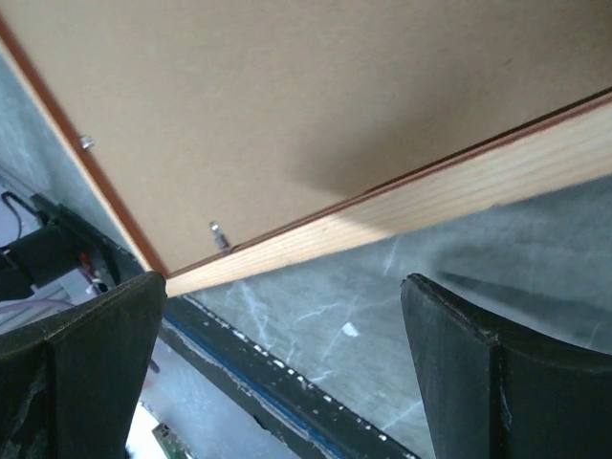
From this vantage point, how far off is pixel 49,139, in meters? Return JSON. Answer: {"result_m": 0.393}
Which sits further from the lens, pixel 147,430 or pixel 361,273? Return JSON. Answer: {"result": "pixel 147,430"}
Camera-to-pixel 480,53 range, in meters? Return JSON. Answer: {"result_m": 0.103}
